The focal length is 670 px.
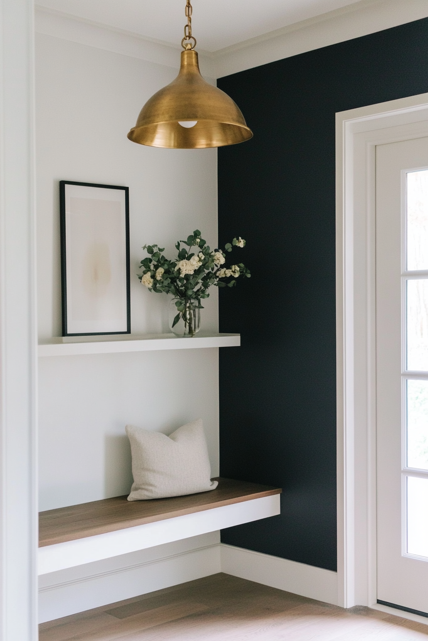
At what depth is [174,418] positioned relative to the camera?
140 inches

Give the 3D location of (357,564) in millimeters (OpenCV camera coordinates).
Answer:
(678, 1156, 3164)

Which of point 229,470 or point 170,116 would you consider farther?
point 229,470

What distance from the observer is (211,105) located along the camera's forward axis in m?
1.71

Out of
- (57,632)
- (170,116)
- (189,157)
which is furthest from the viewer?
(189,157)

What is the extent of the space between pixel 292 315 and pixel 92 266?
1.02 metres

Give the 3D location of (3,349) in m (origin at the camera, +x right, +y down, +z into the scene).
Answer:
(-0.59, 0.08, 1.86)

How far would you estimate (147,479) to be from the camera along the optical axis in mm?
3125

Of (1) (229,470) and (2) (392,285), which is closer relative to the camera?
(2) (392,285)

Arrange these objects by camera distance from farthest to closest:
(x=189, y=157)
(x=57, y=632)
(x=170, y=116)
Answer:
(x=189, y=157), (x=57, y=632), (x=170, y=116)

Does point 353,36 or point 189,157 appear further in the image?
point 189,157

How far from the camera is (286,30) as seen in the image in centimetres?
327

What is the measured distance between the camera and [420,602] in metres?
2.99

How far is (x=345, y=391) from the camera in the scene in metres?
3.14

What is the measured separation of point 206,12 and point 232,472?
2.34 metres

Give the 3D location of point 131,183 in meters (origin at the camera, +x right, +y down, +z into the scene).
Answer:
(-0.41, -0.69, 3.36)

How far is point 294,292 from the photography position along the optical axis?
133 inches

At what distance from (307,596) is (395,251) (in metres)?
1.73

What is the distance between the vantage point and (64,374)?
308cm

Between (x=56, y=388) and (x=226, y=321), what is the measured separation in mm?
1085

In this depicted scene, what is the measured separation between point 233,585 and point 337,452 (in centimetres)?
95

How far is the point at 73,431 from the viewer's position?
3.11 meters

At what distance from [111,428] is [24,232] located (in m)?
1.56
